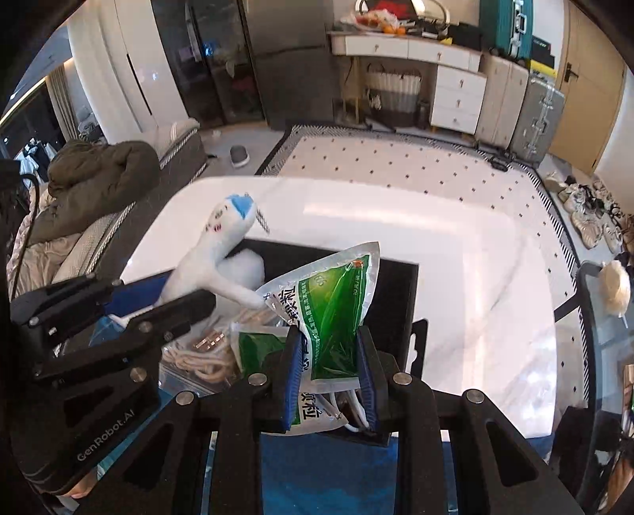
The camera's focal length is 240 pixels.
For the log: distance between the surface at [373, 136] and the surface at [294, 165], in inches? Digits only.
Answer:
22.9
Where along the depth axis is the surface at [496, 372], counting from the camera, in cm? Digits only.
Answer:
18.1
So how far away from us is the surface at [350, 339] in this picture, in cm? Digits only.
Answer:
12.3
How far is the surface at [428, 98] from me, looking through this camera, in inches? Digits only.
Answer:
48.3
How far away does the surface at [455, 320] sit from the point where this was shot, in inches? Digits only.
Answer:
8.5
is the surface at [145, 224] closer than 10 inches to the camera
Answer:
no
